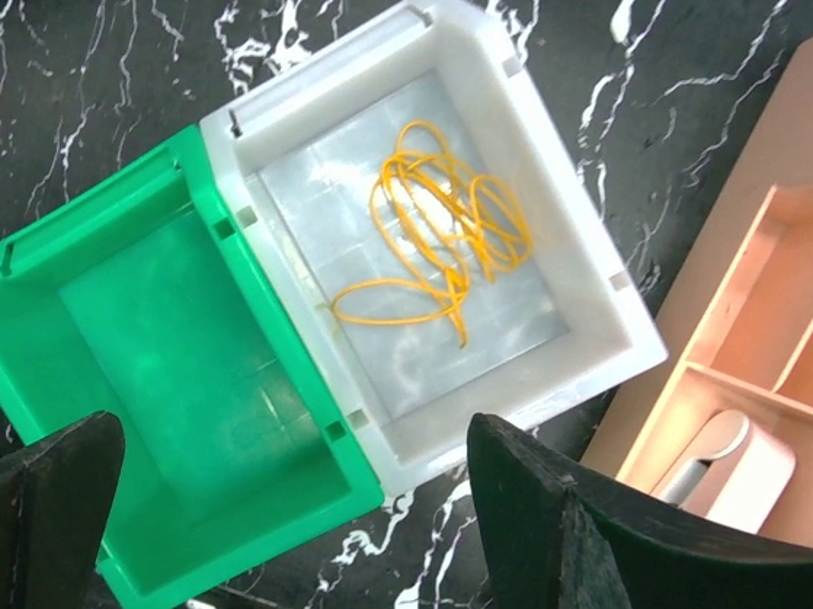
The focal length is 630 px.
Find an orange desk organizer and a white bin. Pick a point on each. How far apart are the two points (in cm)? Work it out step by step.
Orange desk organizer: at (800, 310), depth ≈ 25.5 cm
White bin: at (298, 138), depth ≈ 30.0 cm
Difference across the image ≈ 22.3 cm
Depth difference = 30.0 - 25.5 = 4.5 cm
Straight-line distance = sqrt(difference across the image^2 + depth difference^2) = sqrt(22.3^2 + 4.5^2) = 22.7 cm
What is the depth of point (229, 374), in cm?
32.7
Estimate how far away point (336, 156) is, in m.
0.311
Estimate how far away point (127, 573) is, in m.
0.261
